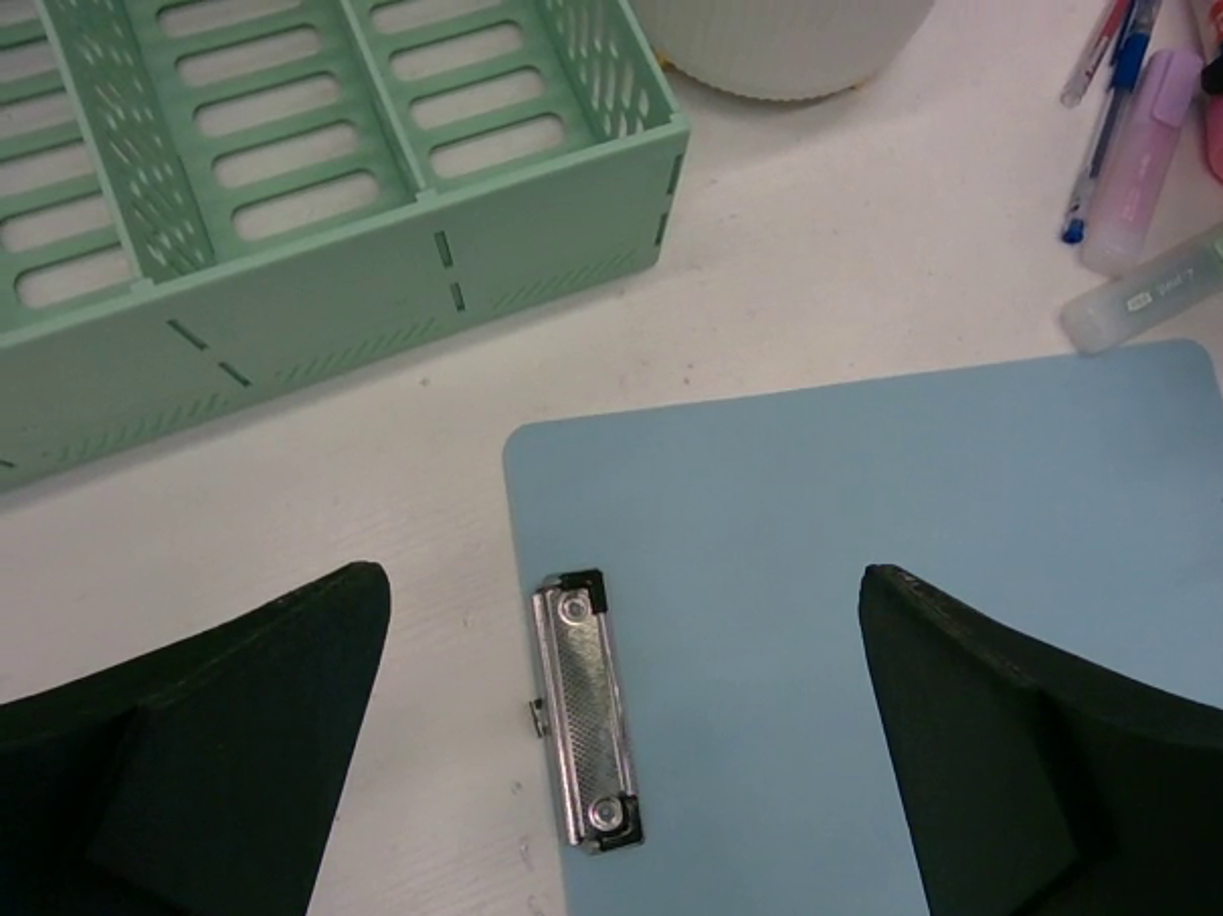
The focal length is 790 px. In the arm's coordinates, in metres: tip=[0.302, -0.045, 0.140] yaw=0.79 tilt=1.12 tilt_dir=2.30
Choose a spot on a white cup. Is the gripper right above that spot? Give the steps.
White cup: at (757, 49)
Going straight down, the gripper lands at: (595, 630)
Offset right in the image ≈ 0.057 m
Offset up in the image ≈ 0.213 m
Image right, in the arm's axes = (cos(yaw), sin(yaw)) = (cos(0.79), sin(0.79)) = (0.704, 0.710)
Image up, in the arm's axes = (-sin(yaw), cos(yaw)) = (-0.710, 0.704)
Move = offset right · image right + offset up · image up = 0.057 · (0.704, 0.710) + 0.213 · (-0.710, 0.704) = (-0.111, 0.190) m
New position = tip + move = (0.302, -0.045) + (-0.111, 0.190) = (0.191, 0.145) m
Length of the move = √((-0.111)² + 0.190²) = 0.220 m
Lined up (within 0.02 m)? 0.220 ≥ 0.02, so no
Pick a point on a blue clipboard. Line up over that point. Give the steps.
Blue clipboard: at (1066, 494)
Going straight down, the gripper lands at: (595, 630)
Offset right in the image ≈ 0.193 m
Offset up in the image ≈ 0.055 m
Image right, in the arm's axes = (cos(yaw), sin(yaw)) = (cos(0.79), sin(0.79)) = (0.704, 0.710)
Image up, in the arm's axes = (-sin(yaw), cos(yaw)) = (-0.710, 0.704)
Move = offset right · image right + offset up · image up = 0.193 · (0.704, 0.710) + 0.055 · (-0.710, 0.704) = (0.097, 0.176) m
New position = tip + move = (0.302, -0.045) + (0.097, 0.176) = (0.399, 0.131) m
Length of the move = √(0.097² + 0.176²) = 0.201 m
Lined up to begin with (within 0.02 m)? 0.201 ≥ 0.02, so no
